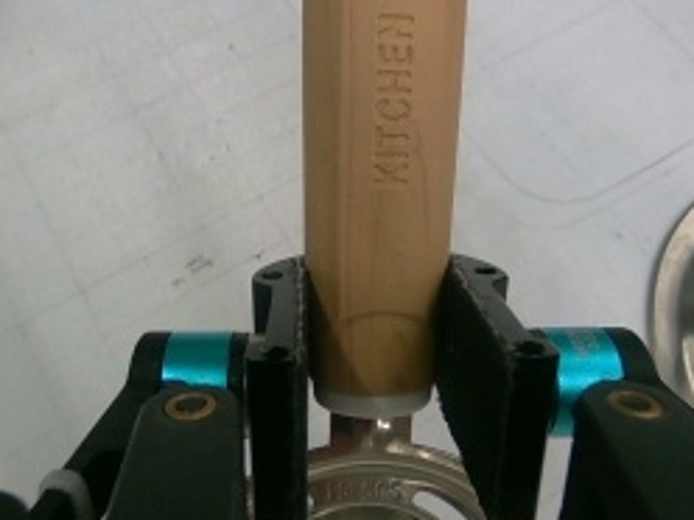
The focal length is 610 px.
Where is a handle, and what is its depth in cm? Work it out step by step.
Position in the image: (384, 160)
Endpoints: (306, 184), (451, 184)
Apparent size = 451 - 306 = 145 px
Real size ≈ 2.2 cm
Distance from the camera = focal length * real size / apparent size = 610 * 2.2 / 145 = 9.3 cm
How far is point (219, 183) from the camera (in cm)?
22.6
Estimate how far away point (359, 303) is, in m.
0.097
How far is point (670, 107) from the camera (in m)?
0.233
